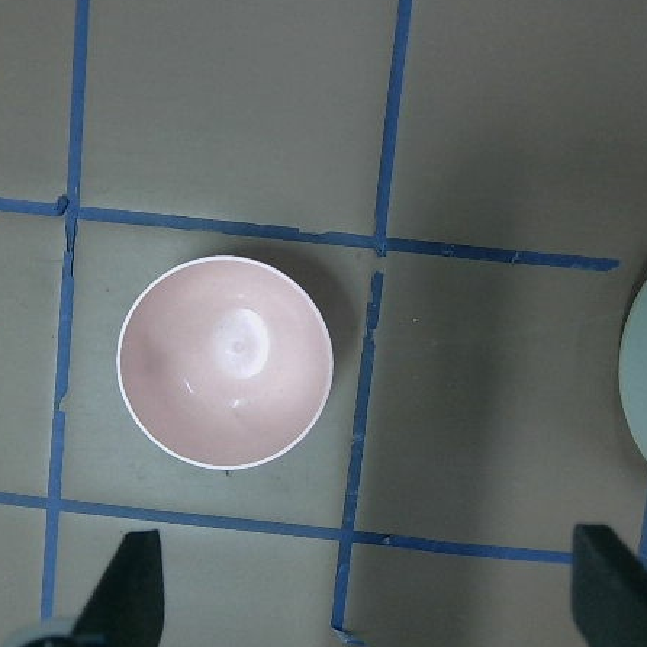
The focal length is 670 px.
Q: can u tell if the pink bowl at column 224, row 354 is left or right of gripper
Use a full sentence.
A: The pink bowl is positioned to the gripper's left.
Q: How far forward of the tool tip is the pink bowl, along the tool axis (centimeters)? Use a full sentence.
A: Depth-wise, along the approach, the pink bowl lies in front of the fingers by 36 cm.
